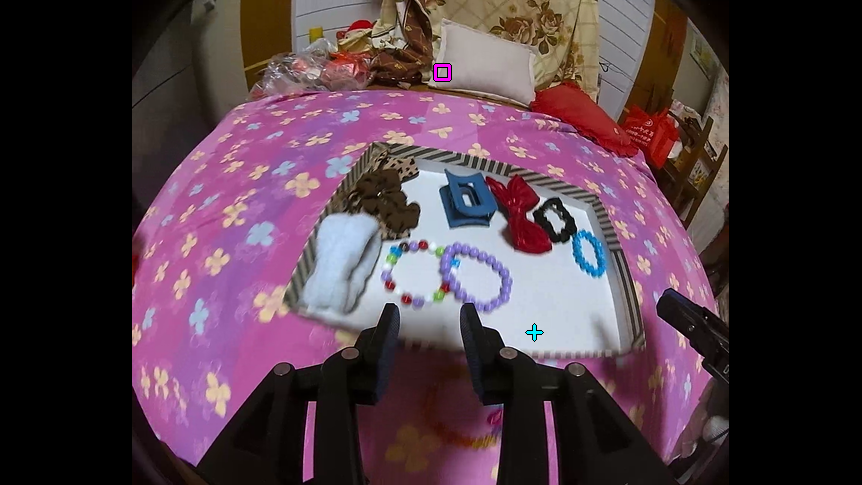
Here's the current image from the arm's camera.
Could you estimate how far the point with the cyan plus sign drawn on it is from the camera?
about 7.1 inches

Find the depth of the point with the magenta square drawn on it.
about 26.2 inches

